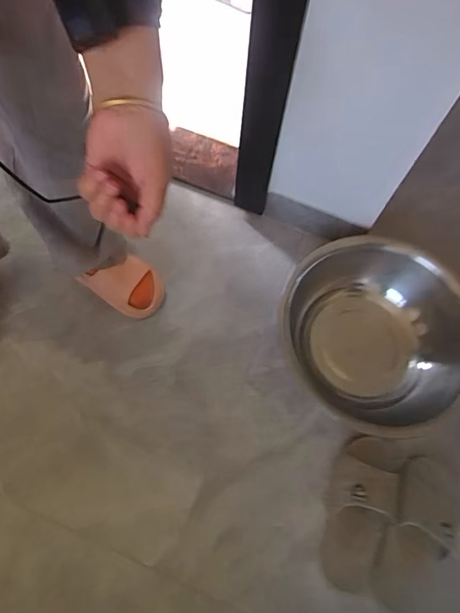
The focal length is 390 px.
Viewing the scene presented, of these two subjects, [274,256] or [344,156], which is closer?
[344,156]

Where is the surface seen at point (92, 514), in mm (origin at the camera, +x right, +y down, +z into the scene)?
(-244, 369, 688)

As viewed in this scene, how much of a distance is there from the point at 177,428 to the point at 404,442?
0.428m

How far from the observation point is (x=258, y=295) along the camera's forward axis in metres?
0.837

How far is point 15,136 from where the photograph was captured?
0.537 metres

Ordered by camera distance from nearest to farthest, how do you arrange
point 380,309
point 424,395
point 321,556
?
point 321,556, point 424,395, point 380,309

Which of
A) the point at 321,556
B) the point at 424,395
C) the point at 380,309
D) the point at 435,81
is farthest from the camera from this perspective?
the point at 380,309

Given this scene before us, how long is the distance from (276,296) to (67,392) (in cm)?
46.9

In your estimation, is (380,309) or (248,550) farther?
(380,309)

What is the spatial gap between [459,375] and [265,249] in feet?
1.518

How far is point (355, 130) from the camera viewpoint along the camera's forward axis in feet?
2.119

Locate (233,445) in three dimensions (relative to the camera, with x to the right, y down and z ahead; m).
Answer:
(0.007, 0.266, 0.742)

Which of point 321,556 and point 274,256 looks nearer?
point 321,556

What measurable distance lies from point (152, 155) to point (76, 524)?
0.657m

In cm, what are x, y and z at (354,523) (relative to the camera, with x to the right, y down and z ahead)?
(22.1, 38.6, 68.7)

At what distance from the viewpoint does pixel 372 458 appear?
0.727 metres

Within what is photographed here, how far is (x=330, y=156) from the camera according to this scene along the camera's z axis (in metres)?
0.714

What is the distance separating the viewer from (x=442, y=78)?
1.704ft

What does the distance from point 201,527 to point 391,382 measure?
47.1cm

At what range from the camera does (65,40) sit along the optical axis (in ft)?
1.442

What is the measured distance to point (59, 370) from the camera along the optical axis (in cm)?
77.5

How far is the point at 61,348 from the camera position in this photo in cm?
78.6

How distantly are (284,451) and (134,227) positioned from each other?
0.557 metres
